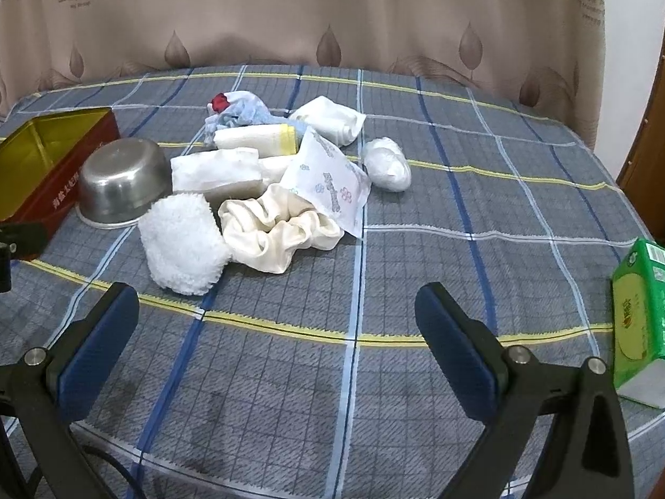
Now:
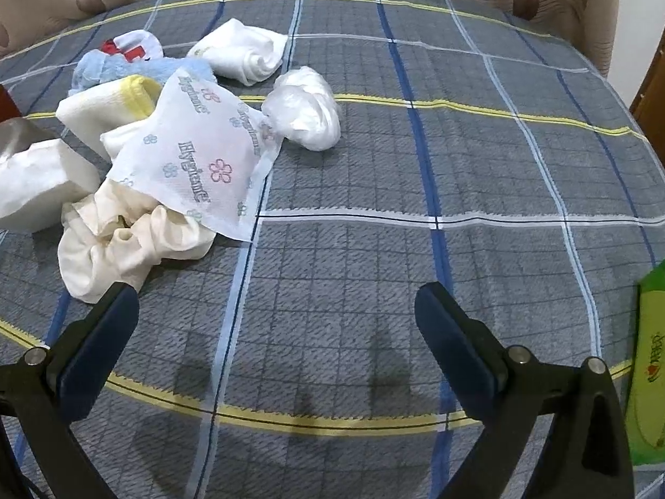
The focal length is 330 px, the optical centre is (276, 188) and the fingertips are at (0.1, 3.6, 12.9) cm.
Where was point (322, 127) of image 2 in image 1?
[405, 174]
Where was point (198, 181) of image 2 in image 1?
[335, 197]
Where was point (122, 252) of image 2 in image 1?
[288, 235]
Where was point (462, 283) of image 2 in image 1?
[490, 268]
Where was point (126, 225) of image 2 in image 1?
[284, 219]
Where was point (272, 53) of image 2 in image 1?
[355, 126]
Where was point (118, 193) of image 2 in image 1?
[278, 198]
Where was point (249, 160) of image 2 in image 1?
[357, 193]
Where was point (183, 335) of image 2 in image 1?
[326, 294]
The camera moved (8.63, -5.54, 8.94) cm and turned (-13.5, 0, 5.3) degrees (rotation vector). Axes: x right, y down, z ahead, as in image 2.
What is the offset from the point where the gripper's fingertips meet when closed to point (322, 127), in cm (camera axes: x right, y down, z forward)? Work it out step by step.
Match in image 1: (405, 174)
Lens distortion: too large to triangulate
Estimated depth ≈ 18.5 cm
Right of the camera = (x - centre x) · depth / focal length = (322 - 276) · 18.5 / 330 = 2.6 cm
Down from the camera = (y - centre y) · depth / focal length = (127 - 188) · 18.5 / 330 = -3.4 cm
From the fingertips = (right, down, depth) - fingertips = (2.6, -3.4, 18.5) - (0.1, 3.6, 12.9) = (2.5, -7.0, 5.6) cm
Between the fingers? no
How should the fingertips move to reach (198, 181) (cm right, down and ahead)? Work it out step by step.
Match in image 1: (335, 197)
Lens distortion: small
Without the rotation = (335, 197) rotated by (13.5, 0, -5.3) degrees = (333, 113)
Shift in x = 333 - 198 = 135 px
Pixels from centre = 333 - 276 = 57 px
Depth = (focal length · move right - pixels from centre · move ahead) / shift = (330 · 8.63 - 57 · 8.94) / 135 = (2847.9 - 509.58) / 135 = 2338.32 / 135 = 17.3 cm
Right of the camera = (x - centre x) · depth / focal length = (198 - 276) · 17.3 / 330 = -4.1 cm
Down from the camera = (y - centre y) · depth / focal length = (181 - 188) · 17.3 / 330 = -0.4 cm
From the fingertips = (right, down, depth) - fingertips = (-4.1, -0.4, 17.3) - (0.1, 3.6, 12.9) = (-4.2, -4.0, 4.4) cm
Between the fingers? no
